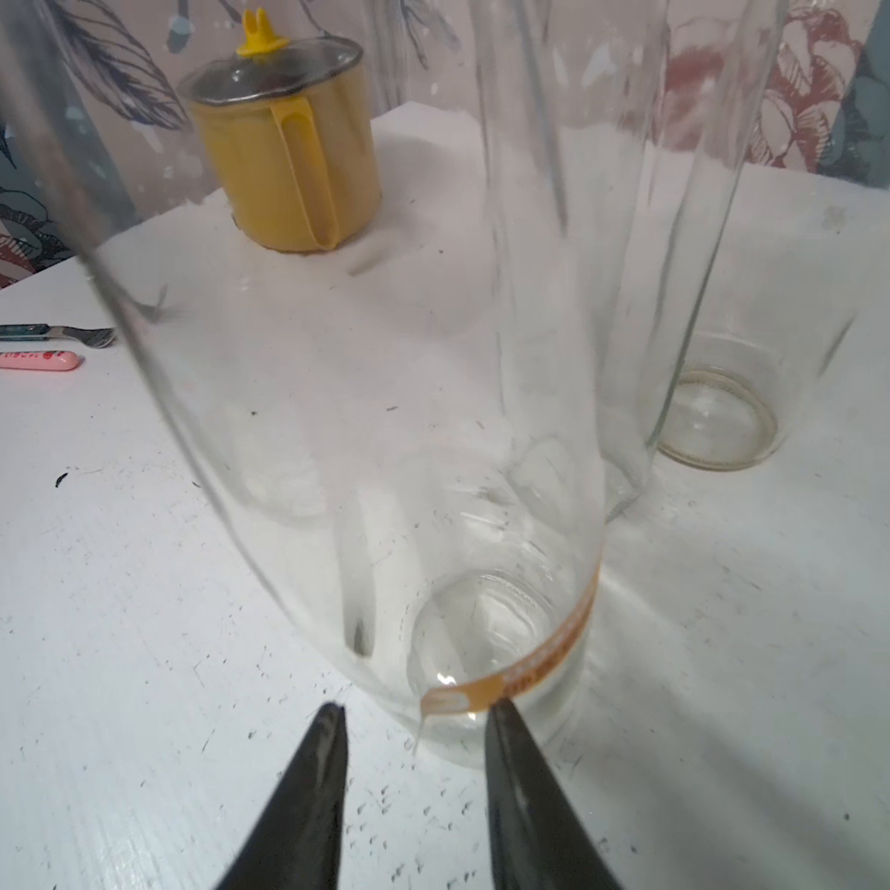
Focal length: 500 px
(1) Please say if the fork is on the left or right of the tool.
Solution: I'm going with left.
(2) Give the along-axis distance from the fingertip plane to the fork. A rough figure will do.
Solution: The fork: 338 millimeters.
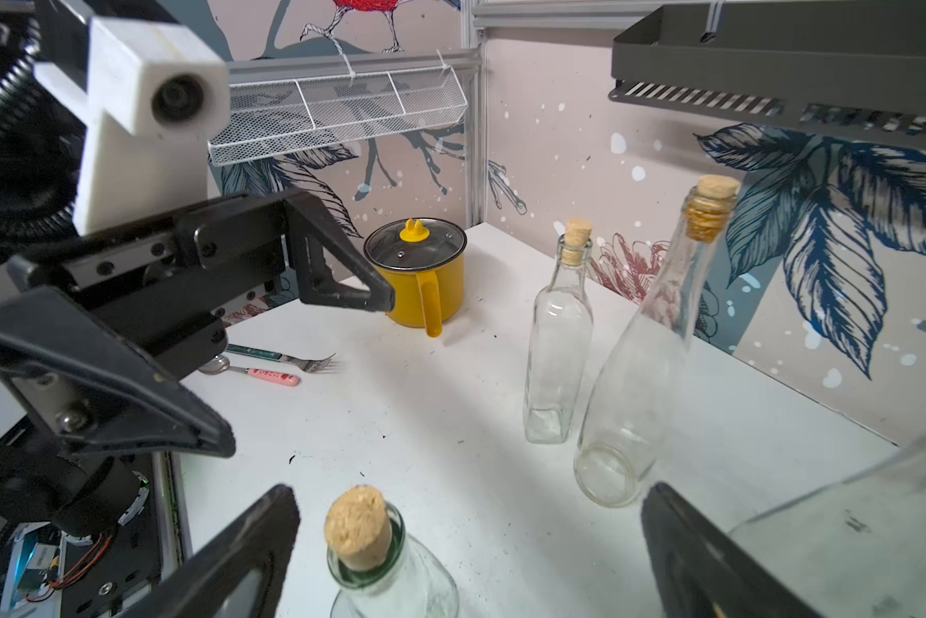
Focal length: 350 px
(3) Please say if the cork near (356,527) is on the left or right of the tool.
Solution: I'm going with left.
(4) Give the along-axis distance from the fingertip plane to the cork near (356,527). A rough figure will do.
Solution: The cork near (356,527): 15 millimeters.
